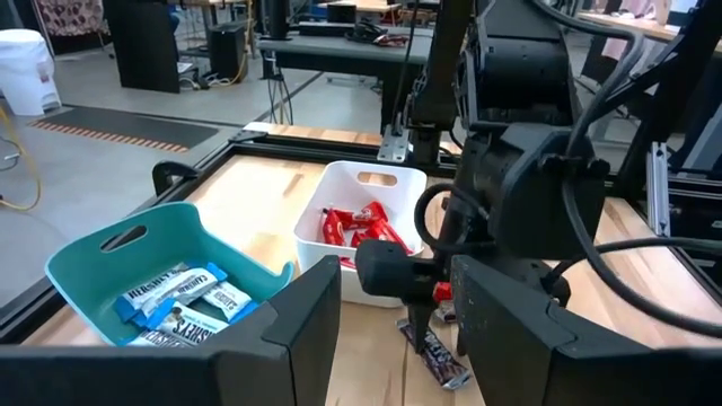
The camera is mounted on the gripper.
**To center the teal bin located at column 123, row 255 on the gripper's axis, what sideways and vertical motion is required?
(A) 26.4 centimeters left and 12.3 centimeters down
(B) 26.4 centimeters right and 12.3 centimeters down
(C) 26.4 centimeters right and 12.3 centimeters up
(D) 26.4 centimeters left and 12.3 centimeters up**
(A) 26.4 centimeters left and 12.3 centimeters down

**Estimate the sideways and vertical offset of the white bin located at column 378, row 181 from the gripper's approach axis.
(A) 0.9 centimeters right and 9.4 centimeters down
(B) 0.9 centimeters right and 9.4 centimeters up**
(A) 0.9 centimeters right and 9.4 centimeters down

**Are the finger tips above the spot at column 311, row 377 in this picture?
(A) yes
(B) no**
(A) yes

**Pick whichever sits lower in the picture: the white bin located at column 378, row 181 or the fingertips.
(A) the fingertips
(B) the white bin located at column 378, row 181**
(A) the fingertips

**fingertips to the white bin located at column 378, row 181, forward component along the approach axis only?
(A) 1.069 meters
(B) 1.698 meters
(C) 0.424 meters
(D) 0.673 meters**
(C) 0.424 meters

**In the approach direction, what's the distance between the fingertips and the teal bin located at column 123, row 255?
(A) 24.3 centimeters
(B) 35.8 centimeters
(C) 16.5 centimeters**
(A) 24.3 centimeters

